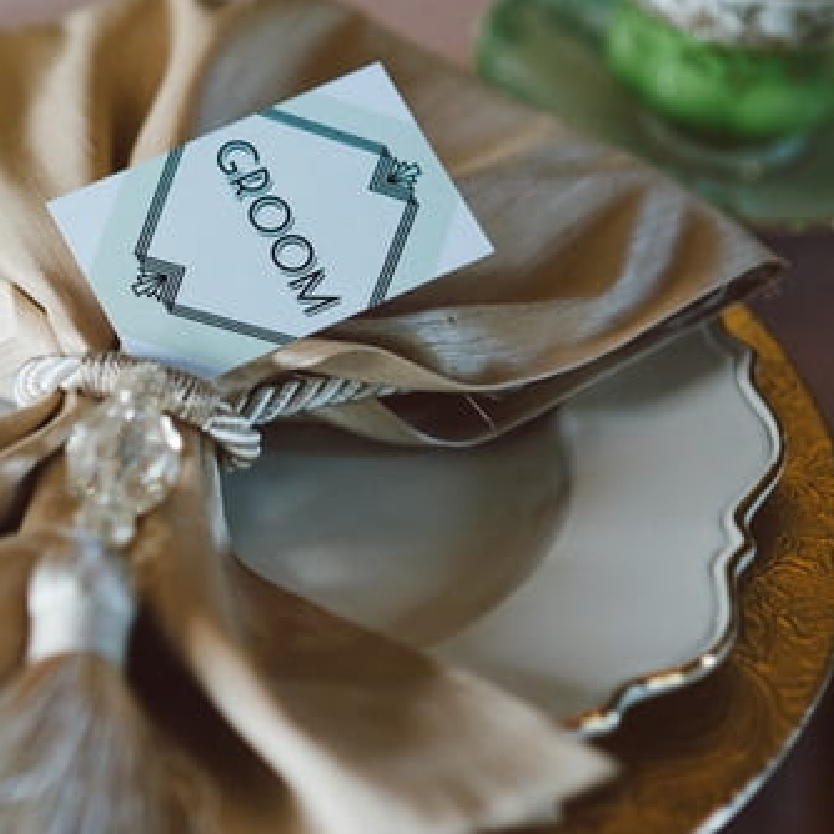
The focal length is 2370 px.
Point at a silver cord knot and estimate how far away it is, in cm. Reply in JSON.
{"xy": [196, 398], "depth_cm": 51.1}
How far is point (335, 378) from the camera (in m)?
0.531
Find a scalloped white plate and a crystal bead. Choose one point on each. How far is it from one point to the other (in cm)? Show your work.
Scalloped white plate: pixel (315, 515), depth ≈ 53.8 cm
Crystal bead: pixel (123, 458), depth ≈ 49.5 cm
Gap across the image ≈ 4.5 cm
Depth gap = 53.8 − 49.5 = 4.3 cm
Straight-line distance = √(gap across the image² + depth gap²) = √(4.5² + 4.3²) = 6.2 cm
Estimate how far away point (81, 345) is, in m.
0.525
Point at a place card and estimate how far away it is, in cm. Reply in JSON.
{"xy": [273, 228], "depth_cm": 52.4}
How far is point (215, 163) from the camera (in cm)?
52.3
